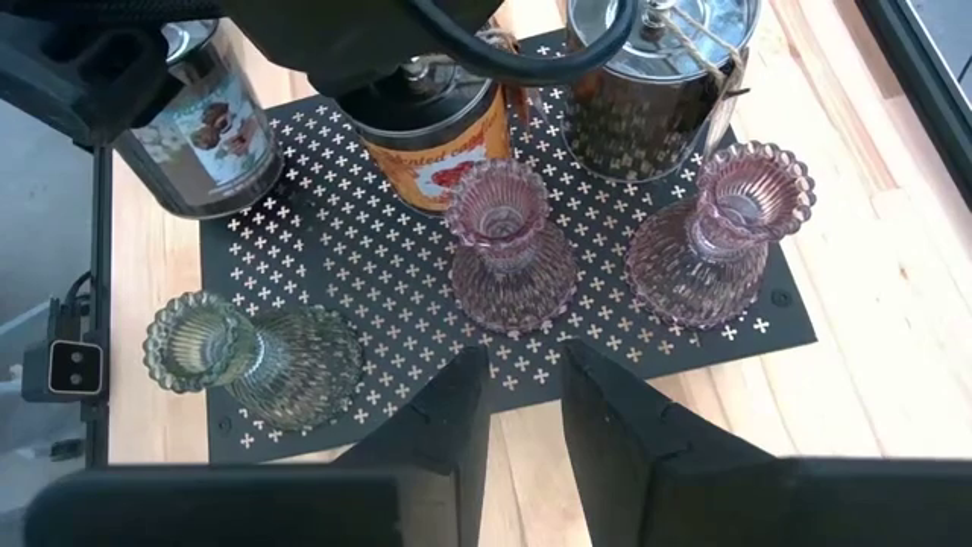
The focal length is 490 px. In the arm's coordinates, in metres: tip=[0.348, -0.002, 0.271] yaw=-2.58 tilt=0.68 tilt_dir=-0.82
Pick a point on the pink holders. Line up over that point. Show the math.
Pink holders: at (504, 242)
Where the gripper would land: (547, 399)
Error right in the image ~ -0.011 m
Error up in the image ~ 0.052 m
Image right, in the arm's axes = (cos(yaw), sin(yaw)) = (cos(-2.58), sin(-2.58)) = (-0.846, -0.533)
Image up, in the arm's axes = (-sin(yaw), cos(yaw)) = (0.533, -0.846)
Move = error right * image right + error up * image up = -0.011 * (-0.846, -0.533) + 0.052 * (0.533, -0.846) = (0.037, -0.038) m
New position = tip + move = (0.348, -0.002) + (0.037, -0.038) = (0.385, -0.040) m
Length of the move = sqrt(0.037**2 + (-0.038)**2) = 0.053 m
Lined up before the move (within 0.02 m)? 0.053 >= 0.02, so no
